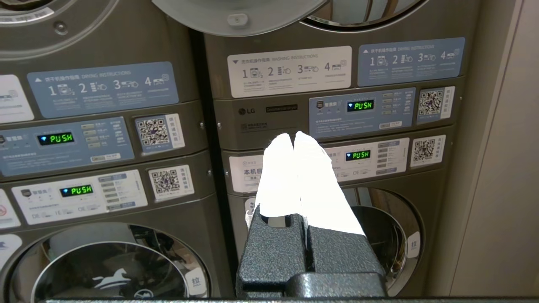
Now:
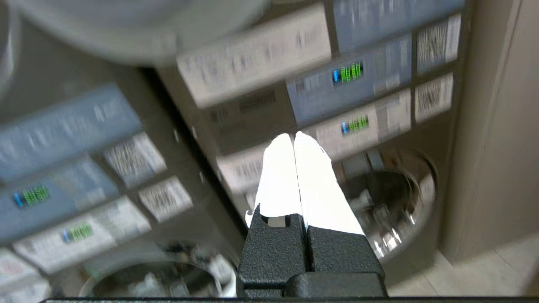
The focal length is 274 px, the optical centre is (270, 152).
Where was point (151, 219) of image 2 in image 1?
[149, 198]
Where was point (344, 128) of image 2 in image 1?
[349, 155]
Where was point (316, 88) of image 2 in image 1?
[332, 109]
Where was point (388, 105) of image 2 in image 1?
[389, 146]
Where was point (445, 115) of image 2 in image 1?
[436, 173]
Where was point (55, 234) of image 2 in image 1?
[57, 186]
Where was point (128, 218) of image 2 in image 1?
[130, 189]
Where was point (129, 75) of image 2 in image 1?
[184, 63]
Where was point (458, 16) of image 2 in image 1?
[452, 87]
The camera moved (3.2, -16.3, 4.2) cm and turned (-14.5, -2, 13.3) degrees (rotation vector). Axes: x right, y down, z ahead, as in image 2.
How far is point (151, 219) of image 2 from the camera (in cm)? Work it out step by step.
Same point in image 1: (149, 198)
Lens distortion: small
With the camera's turn undone = (149, 198) rotated by (14.5, 2, -13.3) degrees = (168, 153)
Shift in y = 153 - 219 = -66 px
Pixels from centre = 153 - 152 = 1 px
Depth = (focal length * move down - pixels from centre * move ahead) / shift = (274 * (-16.3) - 1 * 4.2) / (-66) = (-4466.2 - 4.2) / (-66) = -4470.4 / (-66) = 67.7 cm
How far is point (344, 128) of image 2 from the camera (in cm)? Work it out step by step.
Same point in image 1: (349, 155)
Lens distortion: small
With the camera's turn undone = (349, 155) rotated by (14.5, 2, -13.3) degrees = (353, 64)
Shift in y = 64 - 128 = -64 px
Pixels from centre = 64 - 152 = -88 px
Depth = (focal length * move down - pixels from centre * move ahead) / shift = (274 * (-16.3) - (-88) * 4.2) / (-64) = (-4466.2 - (-369.6)) / (-64) = -4096.6 / (-64) = 64.0 cm
